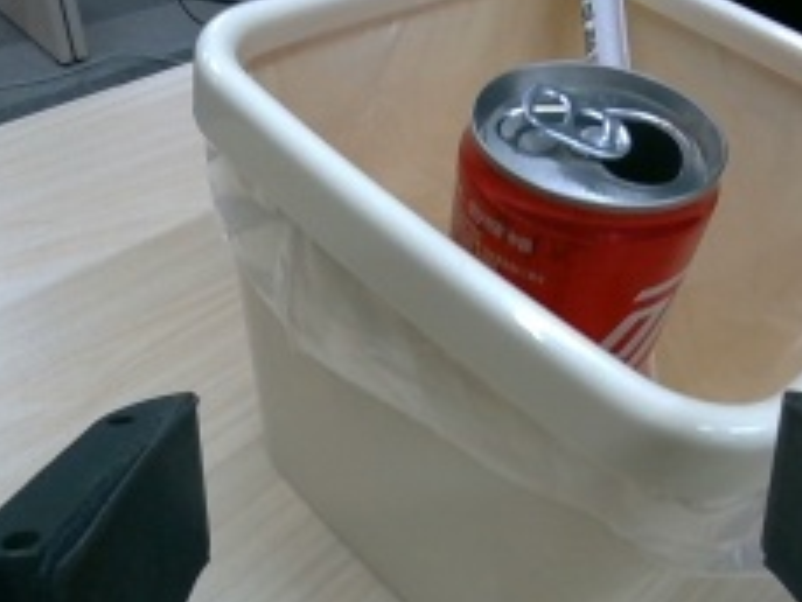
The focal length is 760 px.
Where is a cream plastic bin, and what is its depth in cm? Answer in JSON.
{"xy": [527, 477], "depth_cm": 15.3}
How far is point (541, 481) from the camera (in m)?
0.150
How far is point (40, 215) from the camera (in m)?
0.347
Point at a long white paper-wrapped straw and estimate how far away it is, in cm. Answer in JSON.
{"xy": [604, 8], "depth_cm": 23.3}
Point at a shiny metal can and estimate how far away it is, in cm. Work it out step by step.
Position in the image: (593, 152)
Edge pixels: (461, 146), (694, 244)
Size in pixels = √((694 - 461)² + (244 - 146)²) = 253 px
Actual size ≈ 5.3 cm
Depth = focal length × actual size / size in pixels = 760 × 5.3 / 253 = 15.9 cm
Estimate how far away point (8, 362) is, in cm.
29.2
